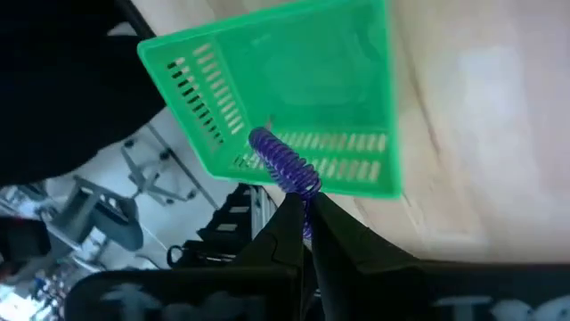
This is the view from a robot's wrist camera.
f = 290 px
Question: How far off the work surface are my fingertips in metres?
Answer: 0.11 m

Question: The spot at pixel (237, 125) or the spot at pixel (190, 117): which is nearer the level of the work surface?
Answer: the spot at pixel (237, 125)

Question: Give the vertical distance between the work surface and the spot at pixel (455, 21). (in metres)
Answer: 0.00 m

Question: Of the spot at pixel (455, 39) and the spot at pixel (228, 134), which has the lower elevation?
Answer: the spot at pixel (455, 39)

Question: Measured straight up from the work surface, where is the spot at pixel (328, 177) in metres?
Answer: 0.05 m

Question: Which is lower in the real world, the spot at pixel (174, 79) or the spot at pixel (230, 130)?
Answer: the spot at pixel (230, 130)

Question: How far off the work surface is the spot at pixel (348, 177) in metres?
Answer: 0.05 m

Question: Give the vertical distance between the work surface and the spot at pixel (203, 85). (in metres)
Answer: 0.03 m

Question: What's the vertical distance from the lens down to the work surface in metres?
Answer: 0.18 m

